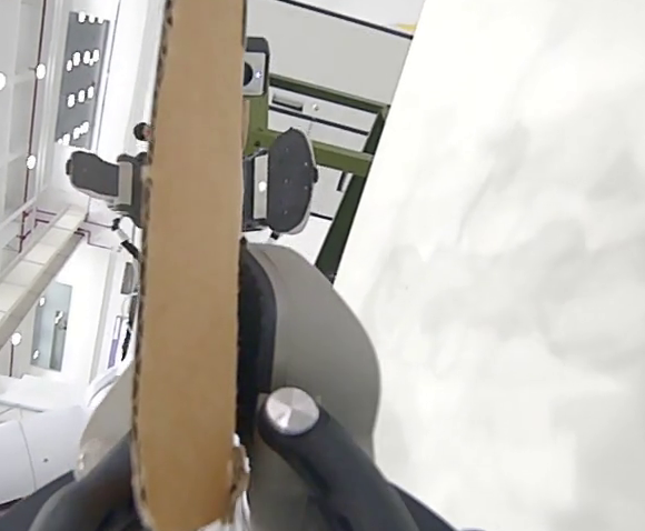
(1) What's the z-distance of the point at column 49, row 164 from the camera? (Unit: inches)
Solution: 267.7 inches
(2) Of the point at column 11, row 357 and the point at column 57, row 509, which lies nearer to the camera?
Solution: the point at column 57, row 509
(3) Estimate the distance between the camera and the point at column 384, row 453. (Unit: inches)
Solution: 20.1 inches
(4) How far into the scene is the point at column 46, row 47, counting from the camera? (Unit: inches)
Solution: 254.3 inches
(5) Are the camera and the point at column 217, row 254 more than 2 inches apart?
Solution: yes
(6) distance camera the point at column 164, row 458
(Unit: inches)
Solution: 2.9 inches
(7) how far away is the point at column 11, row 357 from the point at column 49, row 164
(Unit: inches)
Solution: 104.4 inches
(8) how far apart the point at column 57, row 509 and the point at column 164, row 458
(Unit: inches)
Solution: 0.6 inches
